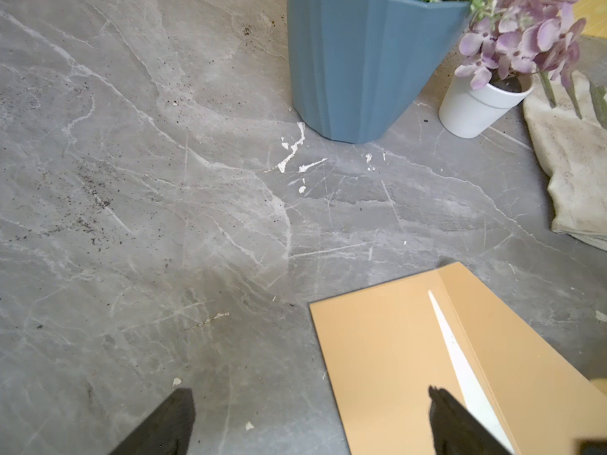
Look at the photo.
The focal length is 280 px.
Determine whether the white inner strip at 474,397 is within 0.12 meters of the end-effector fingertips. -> Nope
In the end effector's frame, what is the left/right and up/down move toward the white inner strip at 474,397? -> 0.115 meters right / 0.087 meters down
